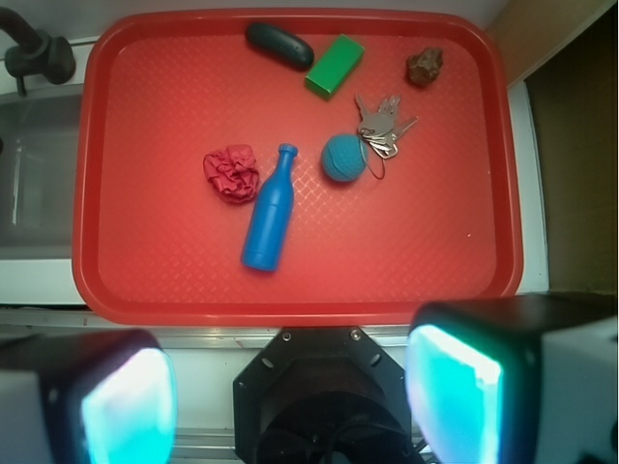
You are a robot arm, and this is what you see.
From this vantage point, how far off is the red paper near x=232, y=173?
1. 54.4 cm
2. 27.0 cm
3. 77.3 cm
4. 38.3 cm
2. 27.0 cm
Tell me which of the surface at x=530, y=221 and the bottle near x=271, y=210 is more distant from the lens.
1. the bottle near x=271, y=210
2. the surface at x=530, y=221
2. the surface at x=530, y=221
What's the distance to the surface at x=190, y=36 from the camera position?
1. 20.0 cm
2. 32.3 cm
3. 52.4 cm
2. 32.3 cm
